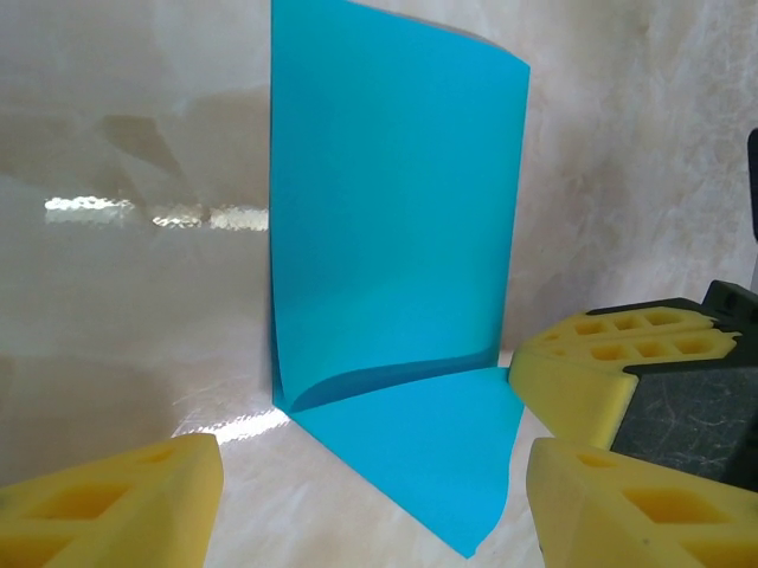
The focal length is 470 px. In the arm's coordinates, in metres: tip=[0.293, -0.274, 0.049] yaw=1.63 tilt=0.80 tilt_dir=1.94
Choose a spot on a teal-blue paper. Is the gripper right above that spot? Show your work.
Teal-blue paper: at (398, 113)
Where the gripper would land: (283, 401)
Offset right in the image: about 0.038 m
Offset up in the image: about 0.072 m
Image right, in the arm's axes = (cos(yaw), sin(yaw)) = (cos(1.63), sin(1.63)) = (-0.059, 0.998)
Image up, in the arm's axes = (-sin(yaw), cos(yaw)) = (-0.998, -0.059)
Move = offset right * image right + offset up * image up = 0.038 * (-0.059, 0.998) + 0.072 * (-0.998, -0.059) = (-0.074, 0.034) m
New position = tip + move = (0.293, -0.274) + (-0.074, 0.034) = (0.219, -0.240) m
Length of the move = sqrt((-0.074)^2 + 0.034^2) = 0.081 m
Lined up (within 0.02 m)? 0.081 >= 0.02, so no
